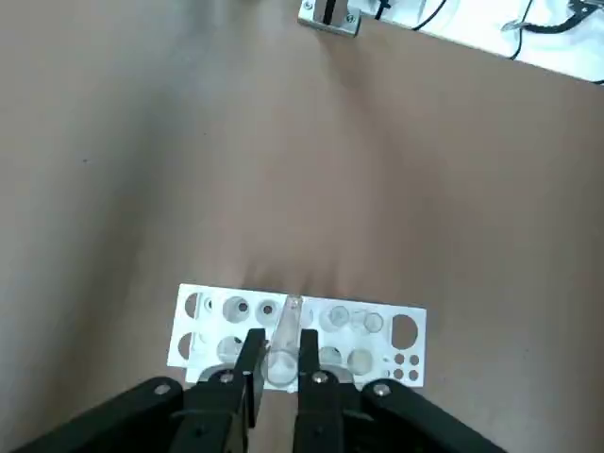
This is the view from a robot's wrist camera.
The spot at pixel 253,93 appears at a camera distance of 45.7 cm.
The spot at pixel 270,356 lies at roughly 15.2 cm from the camera.
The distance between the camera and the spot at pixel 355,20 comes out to 48.3 cm.
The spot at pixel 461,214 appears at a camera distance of 45.2 cm.
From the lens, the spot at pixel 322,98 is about 46.5 cm away.
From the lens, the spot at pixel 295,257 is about 42.2 cm away.
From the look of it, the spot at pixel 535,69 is 50.9 cm from the camera.
